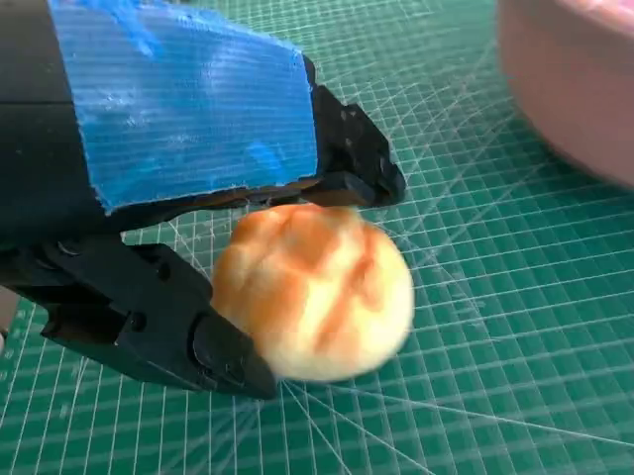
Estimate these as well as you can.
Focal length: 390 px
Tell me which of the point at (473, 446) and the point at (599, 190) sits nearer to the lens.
the point at (473, 446)
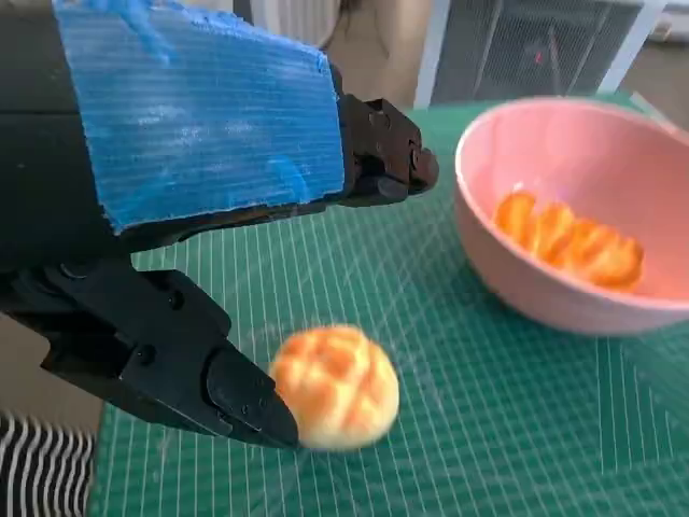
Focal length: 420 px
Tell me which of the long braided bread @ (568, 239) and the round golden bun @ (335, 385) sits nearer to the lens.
the round golden bun
